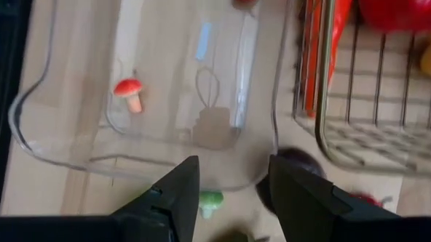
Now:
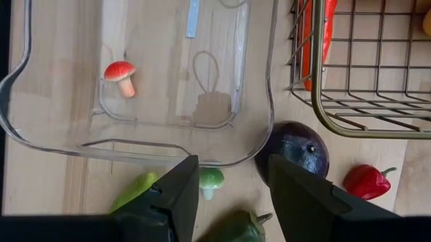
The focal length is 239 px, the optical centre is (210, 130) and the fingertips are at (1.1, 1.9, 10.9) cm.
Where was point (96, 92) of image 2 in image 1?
[104, 106]
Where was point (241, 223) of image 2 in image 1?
out of view
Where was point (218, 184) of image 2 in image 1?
[217, 204]
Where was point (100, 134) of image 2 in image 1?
[104, 149]
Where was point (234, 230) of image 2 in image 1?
out of view
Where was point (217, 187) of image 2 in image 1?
[216, 207]
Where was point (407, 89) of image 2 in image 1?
[404, 123]
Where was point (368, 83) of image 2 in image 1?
[368, 115]
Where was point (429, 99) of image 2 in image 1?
[425, 134]
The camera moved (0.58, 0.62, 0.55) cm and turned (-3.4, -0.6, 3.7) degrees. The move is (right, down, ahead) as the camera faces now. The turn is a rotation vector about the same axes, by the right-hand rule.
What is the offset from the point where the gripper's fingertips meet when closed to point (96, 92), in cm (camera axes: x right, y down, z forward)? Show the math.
Match in image 1: (104, 106)
Lens distortion: small
Without the rotation = (104, 106) rotated by (3.4, 0.6, -3.7) degrees = (104, 99)
Parallax in x = 104 - 96 = 8 px, too small to triangulate
Depth by eye ~ 24.4 cm
Right of the camera = (x - centre x) * depth / focal length = (96 - 210) * 24.4 / 239 = -11.6 cm
Down from the camera = (y - centre y) * depth / focal length = (92 - 130) * 24.4 / 239 = -3.9 cm
From the fingertips = (right, down, depth) - fingertips = (-11.6, -3.9, 24.4) - (1.1, 1.9, 10.9) = (-12.7, -5.8, 13.5) cm
Is that point where the fingertips would close? no
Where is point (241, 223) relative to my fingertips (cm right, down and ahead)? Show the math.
Match in image 1: out of view, so can't triangulate
Depth by eye ~ 22.9 cm
Right of the camera = (x - centre x) * depth / focal length = (241 - 210) * 22.9 / 239 = 3.0 cm
Down from the camera = (y - centre y) * depth / focal length = (223 - 130) * 22.9 / 239 = 8.9 cm
From the fingertips = (right, down, depth) - fingertips = (3.0, 8.9, 22.9) - (1.1, 1.9, 10.9) = (1.9, 7.0, 12.0) cm
Is that point where the fingertips would close? no
